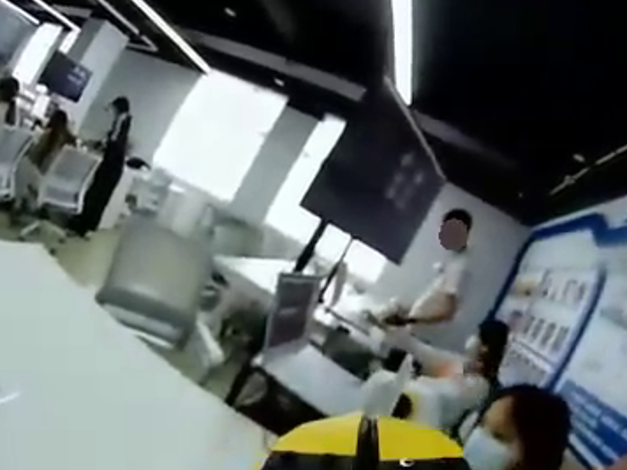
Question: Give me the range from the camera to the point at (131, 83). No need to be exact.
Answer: Approximately 546cm

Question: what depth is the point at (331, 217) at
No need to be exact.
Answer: Approximately 86cm

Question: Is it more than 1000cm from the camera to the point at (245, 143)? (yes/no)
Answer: No

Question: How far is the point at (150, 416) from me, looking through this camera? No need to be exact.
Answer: Approximately 64cm

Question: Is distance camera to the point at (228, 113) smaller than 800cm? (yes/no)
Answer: Yes

